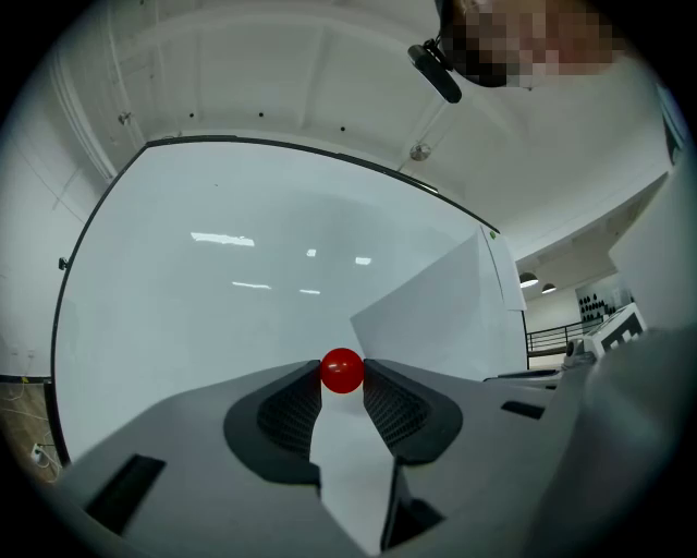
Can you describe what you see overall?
My gripper is holding a shiny red ball between its two dark fingertips, in front of a large white board with a dark frame. Around it is a bright room with white walls and a white ceiling, and part of a person's head shows at the top right. Pendant lamps and a railing can be seen in the background on the right.
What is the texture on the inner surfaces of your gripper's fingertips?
A fine grid of small bumps or ridges
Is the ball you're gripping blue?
No, the ball is red.
Depth difference? the spot at pixel [321, 326] vs. the point at [342, 371].
3.4 in.
What is the depth value of the spot at pixel [365, 240]?
10.1 in.
